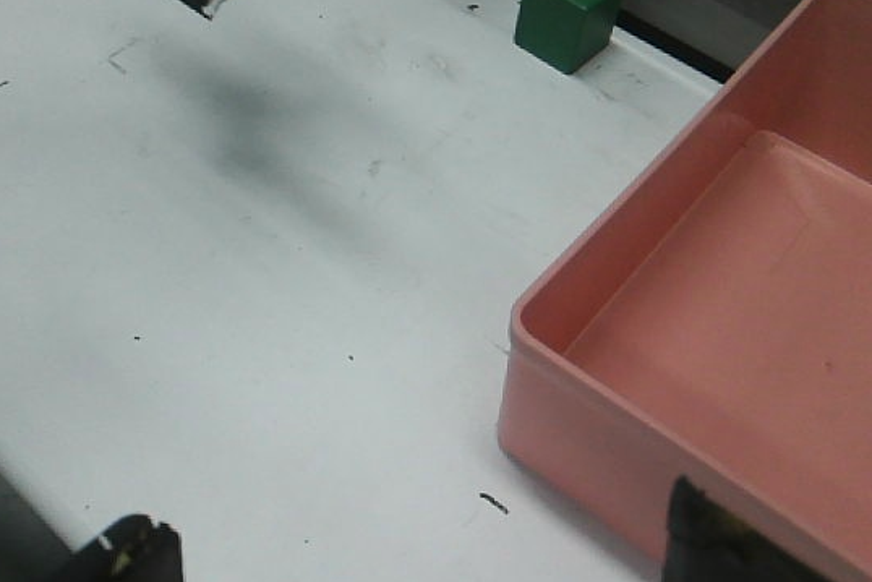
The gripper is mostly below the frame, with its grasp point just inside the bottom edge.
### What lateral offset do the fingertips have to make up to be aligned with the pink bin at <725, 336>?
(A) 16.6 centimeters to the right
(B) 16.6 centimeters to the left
A

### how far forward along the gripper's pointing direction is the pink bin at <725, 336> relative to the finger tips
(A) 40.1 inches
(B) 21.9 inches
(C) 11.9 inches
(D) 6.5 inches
C

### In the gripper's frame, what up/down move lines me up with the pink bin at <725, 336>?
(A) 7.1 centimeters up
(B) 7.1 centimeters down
B

